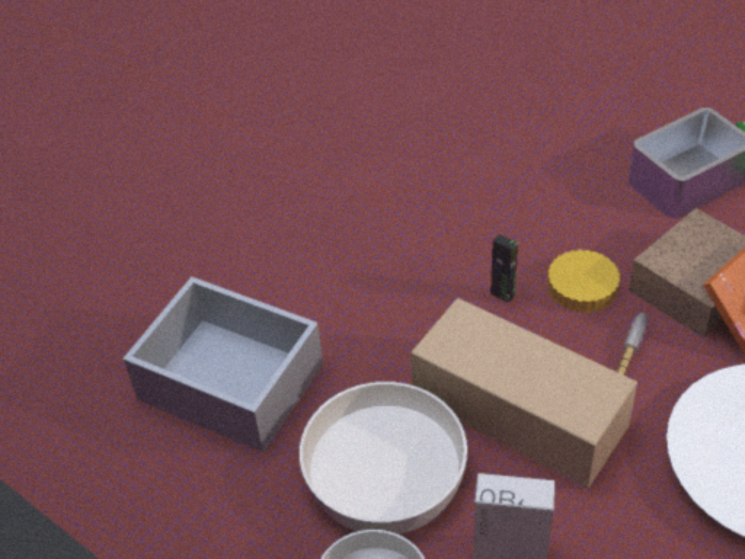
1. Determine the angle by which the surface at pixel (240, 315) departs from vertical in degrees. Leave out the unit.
0
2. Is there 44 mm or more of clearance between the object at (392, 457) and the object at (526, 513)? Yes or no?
No.
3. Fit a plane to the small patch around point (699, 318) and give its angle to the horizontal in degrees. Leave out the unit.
90
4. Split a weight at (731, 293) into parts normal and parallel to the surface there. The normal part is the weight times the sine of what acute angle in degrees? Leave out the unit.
48
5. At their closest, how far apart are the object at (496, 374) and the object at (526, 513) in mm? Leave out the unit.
51
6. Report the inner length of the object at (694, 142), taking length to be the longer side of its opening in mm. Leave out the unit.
79
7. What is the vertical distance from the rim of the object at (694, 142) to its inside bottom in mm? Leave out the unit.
39
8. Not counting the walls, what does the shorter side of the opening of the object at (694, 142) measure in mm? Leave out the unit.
54
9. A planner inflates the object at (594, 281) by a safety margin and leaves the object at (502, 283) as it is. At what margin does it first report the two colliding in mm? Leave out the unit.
27
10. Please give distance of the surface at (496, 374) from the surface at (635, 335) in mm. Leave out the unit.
135
